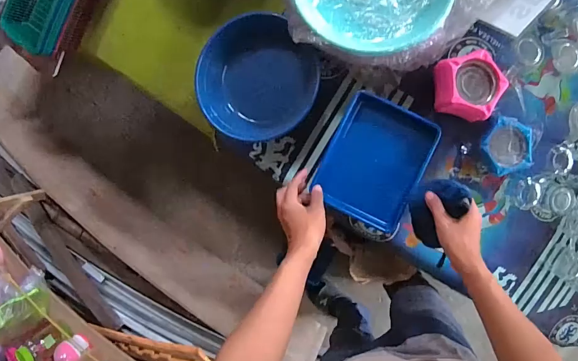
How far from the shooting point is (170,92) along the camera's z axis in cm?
89.2

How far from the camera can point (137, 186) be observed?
163.4 centimetres

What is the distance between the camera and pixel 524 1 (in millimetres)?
567

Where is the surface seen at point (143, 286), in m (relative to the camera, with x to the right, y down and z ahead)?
(-0.583, 0.413, 1.408)

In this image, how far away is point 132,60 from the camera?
0.909 metres

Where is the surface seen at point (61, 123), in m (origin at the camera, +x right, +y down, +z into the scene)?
(-1.122, -0.259, 1.632)

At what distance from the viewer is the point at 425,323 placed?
616mm

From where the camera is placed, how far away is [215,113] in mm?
791

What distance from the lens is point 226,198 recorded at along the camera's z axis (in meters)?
1.551

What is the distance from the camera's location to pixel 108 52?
92.6 cm

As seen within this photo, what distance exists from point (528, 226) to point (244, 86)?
2.256 feet

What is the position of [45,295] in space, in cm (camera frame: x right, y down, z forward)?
(-74.3, 34.3, 95.6)

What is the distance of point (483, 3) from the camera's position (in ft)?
1.876
